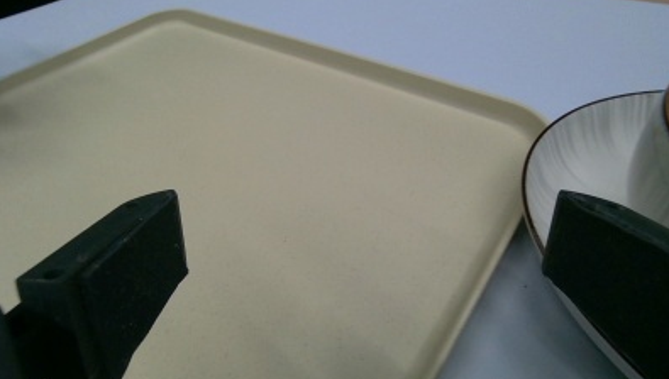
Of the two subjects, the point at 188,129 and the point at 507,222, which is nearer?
the point at 507,222

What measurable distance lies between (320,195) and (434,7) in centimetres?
25.5

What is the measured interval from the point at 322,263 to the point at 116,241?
0.110 metres

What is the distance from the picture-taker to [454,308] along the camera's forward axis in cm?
14.5

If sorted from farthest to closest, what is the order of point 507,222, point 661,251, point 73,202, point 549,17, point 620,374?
point 549,17, point 73,202, point 507,222, point 620,374, point 661,251

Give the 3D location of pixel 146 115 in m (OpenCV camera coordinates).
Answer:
(-0.134, -0.053, 0.259)

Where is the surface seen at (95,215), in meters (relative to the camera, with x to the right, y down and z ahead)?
(-0.130, 0.014, 0.198)

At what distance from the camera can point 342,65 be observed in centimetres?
27.6

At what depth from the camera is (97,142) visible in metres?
0.242

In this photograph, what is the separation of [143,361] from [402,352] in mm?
101

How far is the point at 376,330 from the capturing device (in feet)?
0.475

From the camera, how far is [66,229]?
19.3 centimetres

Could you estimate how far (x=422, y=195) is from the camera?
0.190m

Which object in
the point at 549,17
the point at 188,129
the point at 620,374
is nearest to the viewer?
the point at 620,374

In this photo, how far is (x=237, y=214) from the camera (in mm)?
192

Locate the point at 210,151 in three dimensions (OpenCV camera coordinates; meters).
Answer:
(-0.077, -0.024, 0.228)

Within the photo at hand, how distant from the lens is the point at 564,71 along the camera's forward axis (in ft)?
0.858

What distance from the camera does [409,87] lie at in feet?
0.824

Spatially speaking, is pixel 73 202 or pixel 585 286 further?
pixel 73 202

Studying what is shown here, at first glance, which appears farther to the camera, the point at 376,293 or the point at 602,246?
the point at 376,293

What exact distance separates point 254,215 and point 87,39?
313 millimetres

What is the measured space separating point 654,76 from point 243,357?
308 millimetres

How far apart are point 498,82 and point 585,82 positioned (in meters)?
0.056
